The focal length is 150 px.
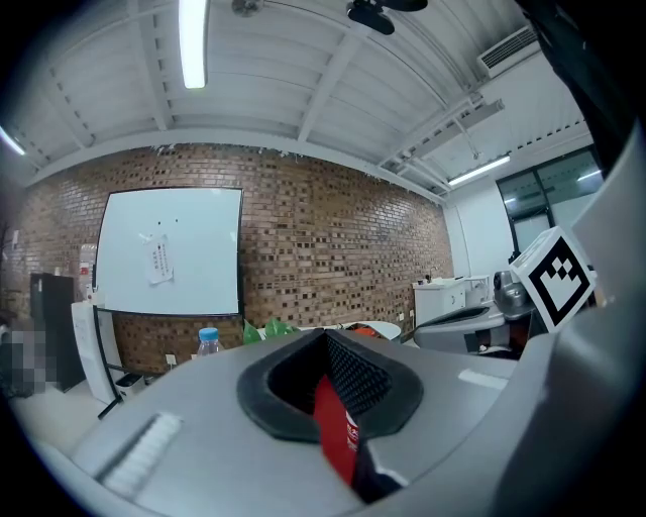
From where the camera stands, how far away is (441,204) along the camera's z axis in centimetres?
323.2

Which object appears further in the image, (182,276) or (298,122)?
(298,122)

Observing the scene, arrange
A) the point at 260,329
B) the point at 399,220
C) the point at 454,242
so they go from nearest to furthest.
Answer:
the point at 260,329, the point at 399,220, the point at 454,242

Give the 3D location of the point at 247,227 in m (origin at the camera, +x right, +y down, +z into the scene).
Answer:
(-0.690, -0.262, 1.291)

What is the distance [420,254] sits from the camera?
2.381 m

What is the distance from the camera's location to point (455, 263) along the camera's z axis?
2987mm

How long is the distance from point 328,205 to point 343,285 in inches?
36.23

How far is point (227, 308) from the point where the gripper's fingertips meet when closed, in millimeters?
1033

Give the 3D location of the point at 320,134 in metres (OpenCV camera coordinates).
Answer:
(-0.044, -1.712, 1.807)

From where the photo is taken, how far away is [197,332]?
38.76 inches

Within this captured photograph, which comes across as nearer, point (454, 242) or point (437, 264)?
point (437, 264)

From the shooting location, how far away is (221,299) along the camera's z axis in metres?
0.864

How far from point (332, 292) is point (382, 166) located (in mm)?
2349

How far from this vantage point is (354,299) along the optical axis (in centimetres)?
166.1

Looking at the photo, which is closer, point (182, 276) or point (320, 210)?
point (182, 276)

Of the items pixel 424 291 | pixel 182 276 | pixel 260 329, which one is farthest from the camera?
pixel 424 291

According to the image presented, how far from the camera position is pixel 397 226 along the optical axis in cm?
219.5

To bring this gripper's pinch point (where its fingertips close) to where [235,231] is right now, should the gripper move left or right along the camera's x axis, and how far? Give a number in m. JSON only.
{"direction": "left", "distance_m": 0.617}

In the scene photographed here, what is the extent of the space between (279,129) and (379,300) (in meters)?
2.618

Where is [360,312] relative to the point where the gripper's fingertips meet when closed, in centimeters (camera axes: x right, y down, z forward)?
(42.1, 59.5, 156.2)

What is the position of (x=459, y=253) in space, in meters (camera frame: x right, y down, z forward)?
(3.228, -0.059, 2.909)

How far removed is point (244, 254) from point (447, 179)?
4357 mm

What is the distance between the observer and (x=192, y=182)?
1098mm

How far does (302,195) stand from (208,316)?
4.604 ft

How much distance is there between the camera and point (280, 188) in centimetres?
148.2

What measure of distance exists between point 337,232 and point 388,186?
140.0cm

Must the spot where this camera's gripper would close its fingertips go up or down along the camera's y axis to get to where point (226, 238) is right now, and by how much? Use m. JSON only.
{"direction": "up", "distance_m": 0.174}
